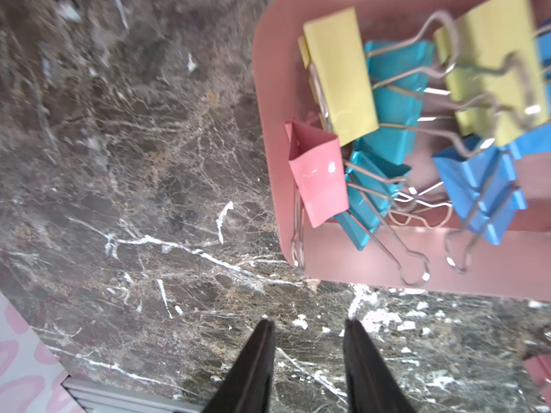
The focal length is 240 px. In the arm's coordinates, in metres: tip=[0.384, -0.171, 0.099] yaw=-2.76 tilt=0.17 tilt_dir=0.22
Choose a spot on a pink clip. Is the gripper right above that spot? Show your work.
Pink clip: pixel (315, 161)
Where the gripper would land: (329, 214)
Offset right in the image ~ -0.005 m
Offset up in the image ~ 0.048 m
Image right, in the arm's axes = (cos(yaw), sin(yaw)) = (cos(-2.76), sin(-2.76)) = (-0.928, -0.372)
Image up, in the arm's axes = (-sin(yaw), cos(yaw)) = (0.372, -0.928)
Move = offset right * image right + offset up * image up = -0.005 * (-0.928, -0.372) + 0.048 * (0.372, -0.928) = (0.022, -0.043) m
Goal = tip + move = (0.384, -0.171) + (0.022, -0.043) = (0.406, -0.214) m
Distance to move = sqrt(0.022**2 + (-0.043)**2) = 0.048 m
Lined up (within 0.02 m)? 0.048 >= 0.02, so no
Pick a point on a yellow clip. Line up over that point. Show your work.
Yellow clip: pixel (497, 27)
Where the gripper would land: (329, 214)
Offset right in the image ~ 0.060 m
Offset up in the image ~ 0.100 m
Image right, in the arm's axes = (cos(yaw), sin(yaw)) = (cos(-2.76), sin(-2.76)) = (-0.928, -0.372)
Image up, in the arm's axes = (-sin(yaw), cos(yaw)) = (0.372, -0.928)
Move = offset right * image right + offset up * image up = 0.060 * (-0.928, -0.372) + 0.100 * (0.372, -0.928) = (-0.018, -0.115) m
Goal = tip + move = (0.384, -0.171) + (-0.018, -0.115) = (0.366, -0.286) m
Distance to move = sqrt((-0.018)**2 + (-0.115)**2) = 0.116 m
Lined up before moving (within 0.02 m)? 0.116 >= 0.02, so no
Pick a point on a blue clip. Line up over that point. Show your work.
Blue clip: pixel (487, 170)
Where the gripper would land: (329, 214)
Offset right in the image ~ 0.081 m
Offset up in the image ~ 0.043 m
Image right, in the arm's axes = (cos(yaw), sin(yaw)) = (cos(-2.76), sin(-2.76)) = (-0.928, -0.372)
Image up, in the arm's axes = (-sin(yaw), cos(yaw)) = (0.372, -0.928)
Move = offset right * image right + offset up * image up = 0.081 * (-0.928, -0.372) + 0.043 * (0.372, -0.928) = (-0.059, -0.070) m
Goal = tip + move = (0.384, -0.171) + (-0.059, -0.070) = (0.325, -0.241) m
Distance to move = sqrt((-0.059)**2 + (-0.070)**2) = 0.092 m
Lined up before moving (within 0.02 m)? 0.092 >= 0.02, so no
